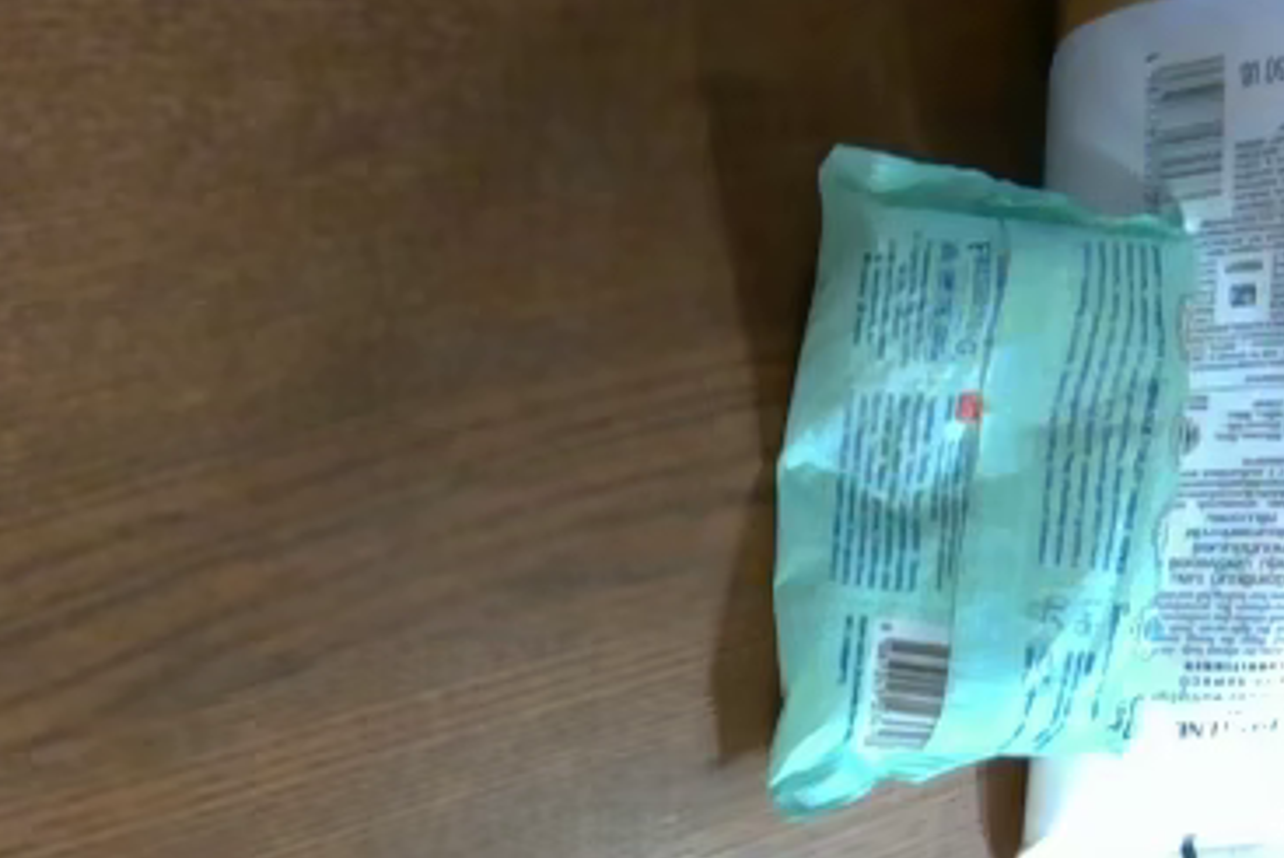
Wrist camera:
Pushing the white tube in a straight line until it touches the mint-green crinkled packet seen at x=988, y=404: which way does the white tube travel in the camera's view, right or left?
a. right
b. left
b
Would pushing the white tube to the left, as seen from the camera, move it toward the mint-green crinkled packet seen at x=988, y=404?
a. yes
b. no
a
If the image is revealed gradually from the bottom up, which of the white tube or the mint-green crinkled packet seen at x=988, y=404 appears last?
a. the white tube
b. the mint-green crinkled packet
a
